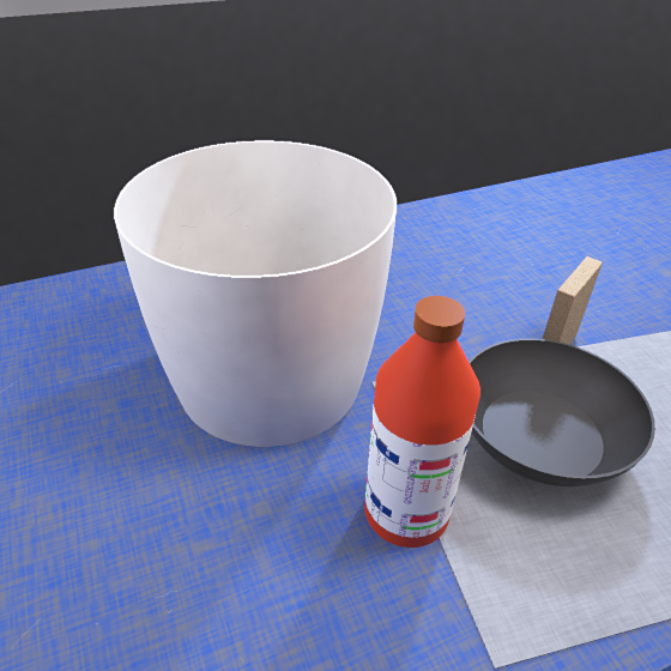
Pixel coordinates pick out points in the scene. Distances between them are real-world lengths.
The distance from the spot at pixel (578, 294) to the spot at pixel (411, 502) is 27.2 centimeters.
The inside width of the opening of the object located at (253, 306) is 21.7 centimeters.
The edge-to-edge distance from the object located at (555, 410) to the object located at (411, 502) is 3.4 centimeters.
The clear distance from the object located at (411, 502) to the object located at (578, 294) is 19.3 centimeters.
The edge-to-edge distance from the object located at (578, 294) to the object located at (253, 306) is 16.6 centimeters.
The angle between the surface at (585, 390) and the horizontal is 52°.
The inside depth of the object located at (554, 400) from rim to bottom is 4.4 centimeters.
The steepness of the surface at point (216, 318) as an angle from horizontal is 88°.
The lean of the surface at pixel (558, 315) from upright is 0°.
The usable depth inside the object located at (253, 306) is 19.5 centimeters.
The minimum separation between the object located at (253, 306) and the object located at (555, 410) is 8.3 centimeters.
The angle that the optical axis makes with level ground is 40°.
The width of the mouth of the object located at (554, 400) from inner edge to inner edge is 15.9 centimeters.
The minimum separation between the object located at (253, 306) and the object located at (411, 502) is 5.4 centimeters.
